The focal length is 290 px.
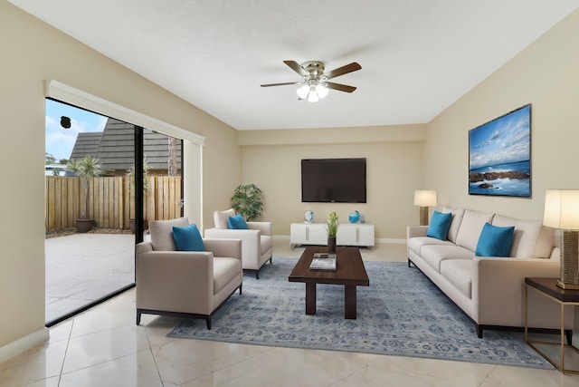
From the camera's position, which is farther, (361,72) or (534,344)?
(361,72)

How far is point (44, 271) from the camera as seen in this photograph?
7.96 ft

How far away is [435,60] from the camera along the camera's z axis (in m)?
3.08

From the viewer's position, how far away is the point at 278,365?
202cm

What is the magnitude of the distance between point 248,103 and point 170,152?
1.91 m

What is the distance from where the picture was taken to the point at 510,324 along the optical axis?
2.32m

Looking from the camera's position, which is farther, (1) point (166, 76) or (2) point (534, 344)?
(1) point (166, 76)

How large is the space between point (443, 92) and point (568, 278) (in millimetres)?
2981

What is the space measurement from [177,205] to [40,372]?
3158 mm

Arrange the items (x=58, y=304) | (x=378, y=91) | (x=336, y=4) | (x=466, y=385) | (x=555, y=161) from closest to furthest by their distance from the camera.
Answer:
(x=466, y=385) → (x=336, y=4) → (x=555, y=161) → (x=58, y=304) → (x=378, y=91)

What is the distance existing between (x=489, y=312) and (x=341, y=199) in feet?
14.2

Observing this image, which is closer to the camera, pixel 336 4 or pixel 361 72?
pixel 336 4

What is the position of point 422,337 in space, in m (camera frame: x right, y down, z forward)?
(1.11, 1.19, 2.38)

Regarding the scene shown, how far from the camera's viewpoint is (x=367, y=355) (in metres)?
2.13

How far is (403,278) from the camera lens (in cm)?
392

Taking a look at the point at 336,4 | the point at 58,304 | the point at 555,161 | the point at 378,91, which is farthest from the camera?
the point at 378,91

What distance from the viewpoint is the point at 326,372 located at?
1.94 m

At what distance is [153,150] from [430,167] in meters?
5.44

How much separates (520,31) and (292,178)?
484 centimetres

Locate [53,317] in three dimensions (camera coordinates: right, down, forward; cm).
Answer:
(-222, 117, 271)

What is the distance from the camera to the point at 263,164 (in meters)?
6.95

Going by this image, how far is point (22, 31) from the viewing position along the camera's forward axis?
2.21 m

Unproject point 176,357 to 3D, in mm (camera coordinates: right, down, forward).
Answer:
(-831, 1208, 2121)
